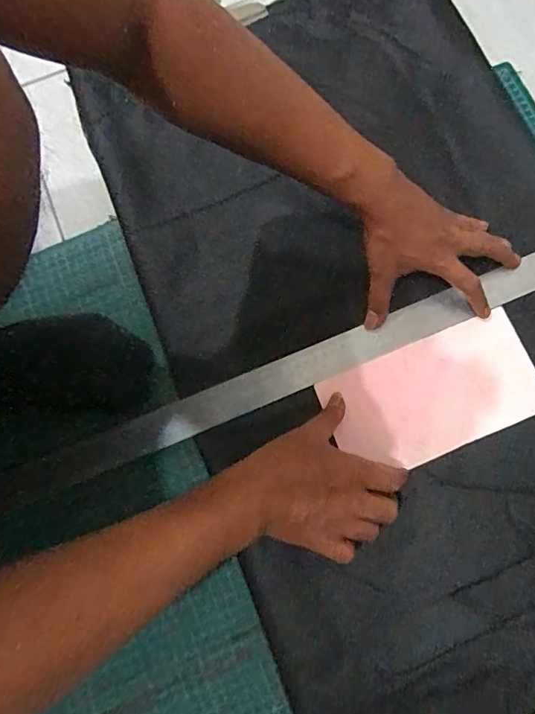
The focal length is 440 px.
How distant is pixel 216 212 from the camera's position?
0.507m

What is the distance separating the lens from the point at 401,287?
422 mm

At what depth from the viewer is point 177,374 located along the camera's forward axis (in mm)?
487

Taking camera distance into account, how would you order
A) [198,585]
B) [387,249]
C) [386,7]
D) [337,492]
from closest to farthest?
[337,492]
[387,249]
[198,585]
[386,7]

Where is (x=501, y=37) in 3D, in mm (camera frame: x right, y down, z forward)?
(280, -379, 471)

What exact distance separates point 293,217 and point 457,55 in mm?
277

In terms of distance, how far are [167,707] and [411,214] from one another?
0.491 meters

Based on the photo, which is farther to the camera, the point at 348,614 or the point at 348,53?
the point at 348,53

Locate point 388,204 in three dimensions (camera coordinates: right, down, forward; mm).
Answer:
(109, -133, 367)

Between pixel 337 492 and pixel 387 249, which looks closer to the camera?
pixel 337 492

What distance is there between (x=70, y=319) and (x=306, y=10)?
1.515ft

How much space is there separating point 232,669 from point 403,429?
0.873 feet

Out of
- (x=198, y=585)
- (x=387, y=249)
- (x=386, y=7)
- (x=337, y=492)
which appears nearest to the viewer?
(x=337, y=492)

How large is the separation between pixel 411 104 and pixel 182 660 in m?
0.623

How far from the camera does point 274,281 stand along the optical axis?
485mm

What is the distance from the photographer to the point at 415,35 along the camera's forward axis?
1.621 ft

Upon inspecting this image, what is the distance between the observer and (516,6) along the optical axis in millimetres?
481

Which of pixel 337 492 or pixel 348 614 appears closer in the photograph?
pixel 337 492

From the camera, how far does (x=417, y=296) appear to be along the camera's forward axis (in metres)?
0.431

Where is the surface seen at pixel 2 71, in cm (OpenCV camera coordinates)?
(-10.6, -12.1, 21.1)

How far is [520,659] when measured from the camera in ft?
1.168

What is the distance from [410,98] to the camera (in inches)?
19.23

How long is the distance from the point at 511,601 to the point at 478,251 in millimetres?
323
